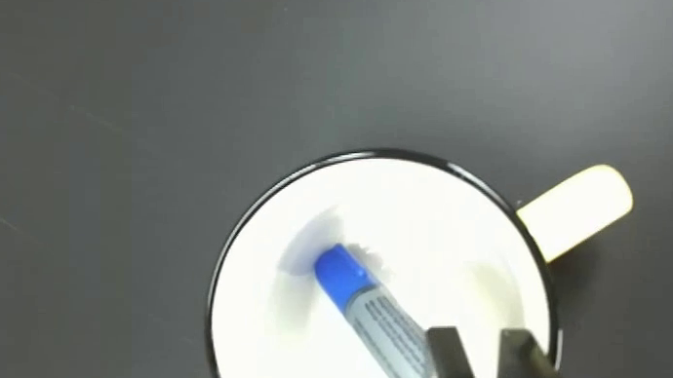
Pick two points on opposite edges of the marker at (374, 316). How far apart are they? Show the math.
Real span ≈ 1.6 cm
Edges: (355, 331), (396, 301)
Span in pixels = √((396 - 355)² + (331 - 301)²) = 51 px
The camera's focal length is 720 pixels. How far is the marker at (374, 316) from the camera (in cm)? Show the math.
Depth = focal length × real span / span in pixels = 720 × 1.6 / 51 = 22.6 cm
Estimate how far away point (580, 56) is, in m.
0.257
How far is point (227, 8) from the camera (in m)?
0.285
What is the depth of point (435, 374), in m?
0.146
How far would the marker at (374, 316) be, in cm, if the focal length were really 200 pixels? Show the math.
Depth = focal length × real span / span in pixels = 200 × 1.6 / 51 = 6.3 cm
